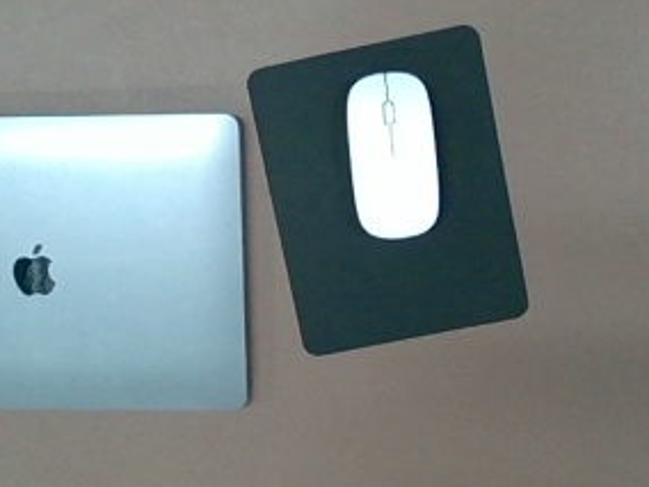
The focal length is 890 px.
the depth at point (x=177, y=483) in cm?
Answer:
approx. 66.2 cm
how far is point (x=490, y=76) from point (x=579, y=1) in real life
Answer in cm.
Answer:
approx. 7.9 cm
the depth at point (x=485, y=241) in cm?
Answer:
approx. 62.5 cm
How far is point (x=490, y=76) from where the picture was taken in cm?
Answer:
approx. 61.1 cm
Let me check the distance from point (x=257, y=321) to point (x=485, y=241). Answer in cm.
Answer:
approx. 17.3 cm
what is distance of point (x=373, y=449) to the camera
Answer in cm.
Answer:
approx. 64.9 cm
